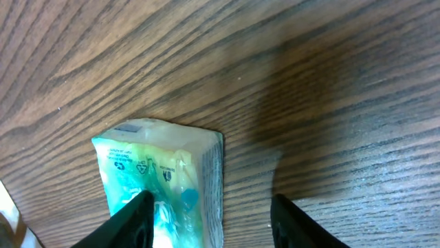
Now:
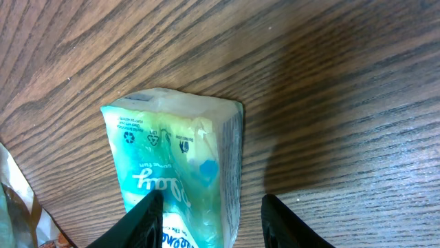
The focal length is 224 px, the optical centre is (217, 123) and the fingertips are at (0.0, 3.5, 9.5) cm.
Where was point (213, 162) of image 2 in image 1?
[193, 190]
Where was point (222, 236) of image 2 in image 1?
out of view
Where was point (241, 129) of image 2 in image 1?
[221, 157]
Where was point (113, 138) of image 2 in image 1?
[103, 167]
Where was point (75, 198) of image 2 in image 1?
[61, 219]
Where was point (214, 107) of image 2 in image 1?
[195, 139]
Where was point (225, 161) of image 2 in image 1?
[206, 187]
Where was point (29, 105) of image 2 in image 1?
[19, 129]
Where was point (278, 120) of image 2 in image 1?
[258, 152]
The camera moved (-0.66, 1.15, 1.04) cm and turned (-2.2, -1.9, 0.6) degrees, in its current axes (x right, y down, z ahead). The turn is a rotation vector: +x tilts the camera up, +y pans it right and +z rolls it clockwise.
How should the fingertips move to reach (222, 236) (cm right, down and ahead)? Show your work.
Same point in image 1: out of view, so can't triangulate
Depth by eye ≈ 9.1 cm
Right of the camera = (x - centre x) × depth / focal length = (222 - 217) × 9.1 / 224 = 0.2 cm
Down from the camera = (y - centre y) × depth / focal length = (236 - 123) × 9.1 / 224 = 4.6 cm
Offset = (right, down, depth) - fingertips = (0.2, 4.6, 9.1) - (0.0, 3.5, 9.5) = (0.2, 1.1, -0.4) cm
Between the fingers? yes
